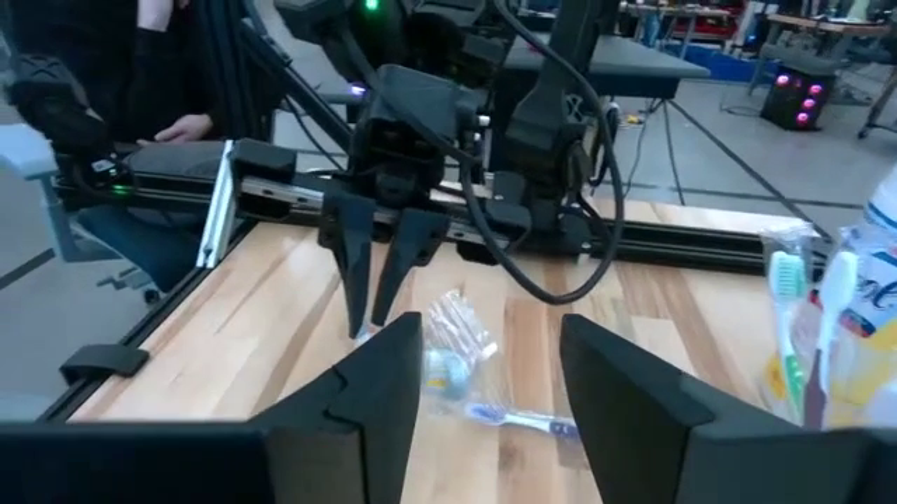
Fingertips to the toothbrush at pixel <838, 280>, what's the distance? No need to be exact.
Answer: 0.24 meters
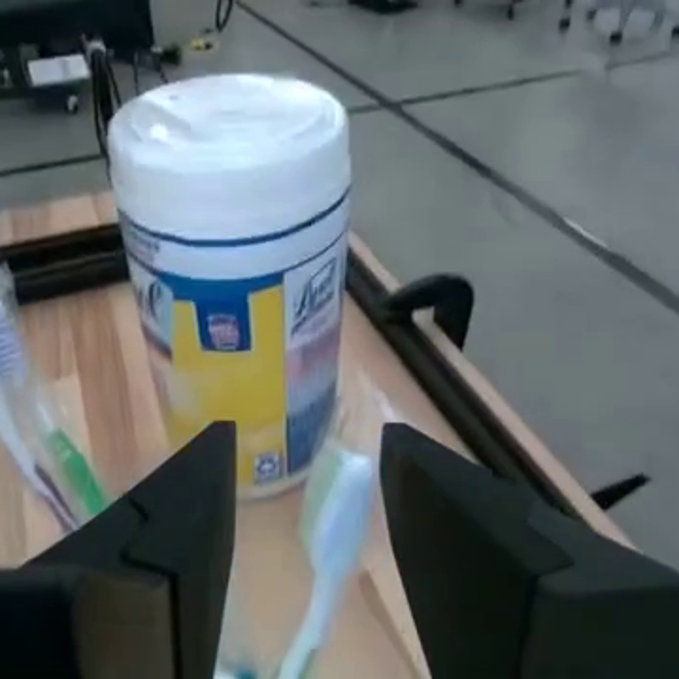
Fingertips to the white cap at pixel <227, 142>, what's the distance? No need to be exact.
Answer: 0.17 meters
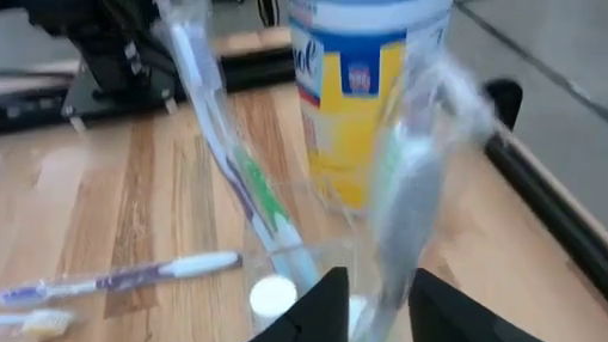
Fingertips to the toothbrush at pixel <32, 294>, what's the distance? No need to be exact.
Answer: 0.31 meters
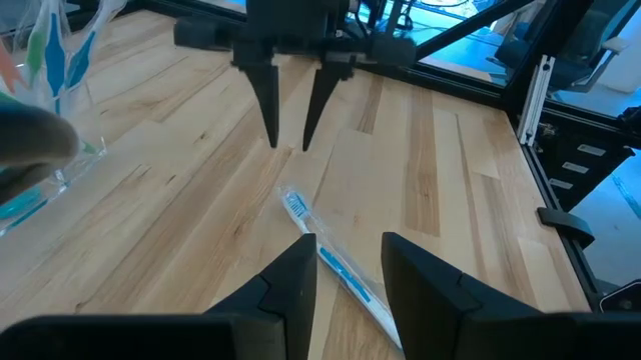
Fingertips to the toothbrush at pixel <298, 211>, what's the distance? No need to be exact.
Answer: 0.20 meters
